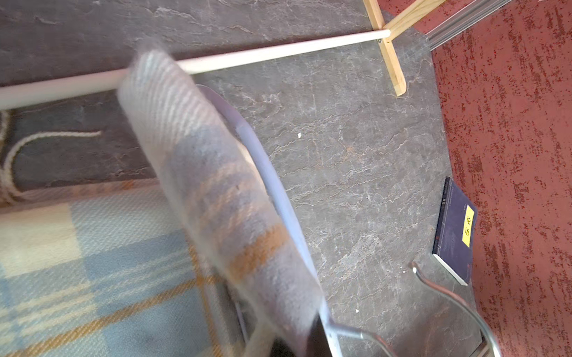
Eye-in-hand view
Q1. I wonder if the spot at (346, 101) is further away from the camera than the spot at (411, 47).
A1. no

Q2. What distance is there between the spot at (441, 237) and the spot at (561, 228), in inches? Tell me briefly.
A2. The distance is about 9.3 inches.

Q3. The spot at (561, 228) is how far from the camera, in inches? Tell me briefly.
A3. Close to 17.4 inches.

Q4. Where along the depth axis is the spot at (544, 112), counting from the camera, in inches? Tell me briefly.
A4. 18.2 inches from the camera.

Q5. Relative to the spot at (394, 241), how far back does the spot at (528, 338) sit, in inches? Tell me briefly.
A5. Close to 3.3 inches.

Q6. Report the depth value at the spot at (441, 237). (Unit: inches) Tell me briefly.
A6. 18.4 inches from the camera.

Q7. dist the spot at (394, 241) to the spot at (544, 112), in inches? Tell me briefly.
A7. Around 16.6 inches, point to point.

